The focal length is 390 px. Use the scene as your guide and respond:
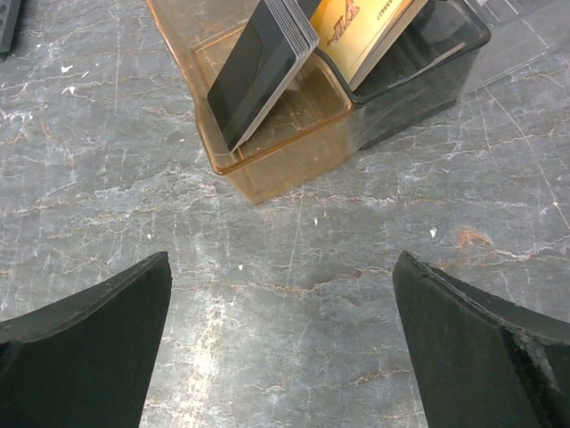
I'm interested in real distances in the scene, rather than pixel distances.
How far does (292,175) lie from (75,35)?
263mm

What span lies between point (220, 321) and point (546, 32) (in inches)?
11.51

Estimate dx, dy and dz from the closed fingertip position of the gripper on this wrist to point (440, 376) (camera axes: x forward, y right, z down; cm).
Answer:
(-4.6, 4.4, 2.7)

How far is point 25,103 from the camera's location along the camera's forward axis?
0.33m

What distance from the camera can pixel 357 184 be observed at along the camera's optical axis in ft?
0.84

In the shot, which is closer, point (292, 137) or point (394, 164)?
point (292, 137)

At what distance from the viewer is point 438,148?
0.25 m

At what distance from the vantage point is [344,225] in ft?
0.81

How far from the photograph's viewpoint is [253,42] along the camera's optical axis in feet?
0.80

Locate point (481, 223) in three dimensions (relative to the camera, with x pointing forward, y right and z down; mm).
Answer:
(233, 119, 6)

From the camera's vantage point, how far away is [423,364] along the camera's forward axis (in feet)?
0.38

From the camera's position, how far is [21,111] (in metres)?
0.33

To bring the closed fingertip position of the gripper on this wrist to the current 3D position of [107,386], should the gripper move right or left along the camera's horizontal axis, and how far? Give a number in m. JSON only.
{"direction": "left", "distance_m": 0.043}

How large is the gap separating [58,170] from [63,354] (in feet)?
0.90

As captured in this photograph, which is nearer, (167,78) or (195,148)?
(195,148)

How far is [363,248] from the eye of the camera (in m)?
0.24

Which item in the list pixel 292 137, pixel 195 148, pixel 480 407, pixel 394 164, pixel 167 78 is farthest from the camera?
pixel 167 78

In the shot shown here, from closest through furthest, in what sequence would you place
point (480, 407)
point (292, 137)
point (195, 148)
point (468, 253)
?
point (480, 407) < point (292, 137) < point (468, 253) < point (195, 148)

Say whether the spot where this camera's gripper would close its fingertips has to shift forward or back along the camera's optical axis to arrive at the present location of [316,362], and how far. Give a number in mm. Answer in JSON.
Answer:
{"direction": "forward", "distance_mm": 77}

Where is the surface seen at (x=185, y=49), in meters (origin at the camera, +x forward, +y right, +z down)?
(0.315, -0.082, -0.135)

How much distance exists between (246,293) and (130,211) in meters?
0.11

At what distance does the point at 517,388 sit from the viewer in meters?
0.07

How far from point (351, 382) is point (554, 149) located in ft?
0.62

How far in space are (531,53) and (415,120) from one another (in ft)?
0.31

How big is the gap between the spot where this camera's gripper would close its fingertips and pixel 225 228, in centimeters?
12.1

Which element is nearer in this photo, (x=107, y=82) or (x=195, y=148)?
(x=195, y=148)

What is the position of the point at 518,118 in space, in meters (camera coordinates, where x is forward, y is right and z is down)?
(0.248, 0.152, -0.062)
